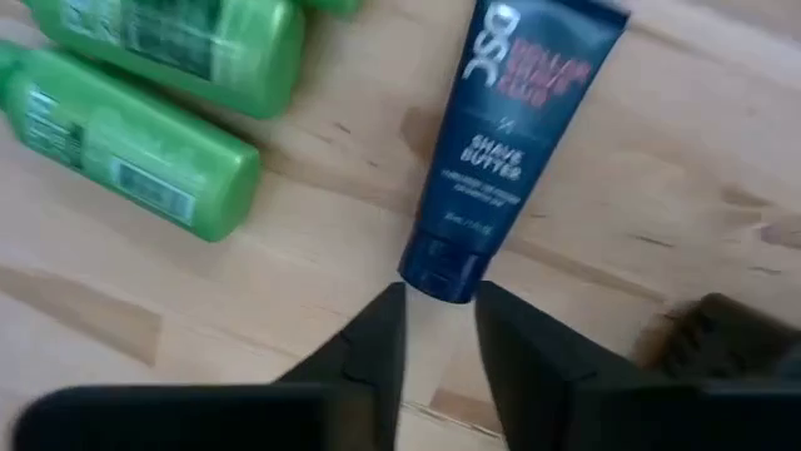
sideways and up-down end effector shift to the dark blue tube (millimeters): right: 20 / up: 38
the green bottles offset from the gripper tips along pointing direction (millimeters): 35
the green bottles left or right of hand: left
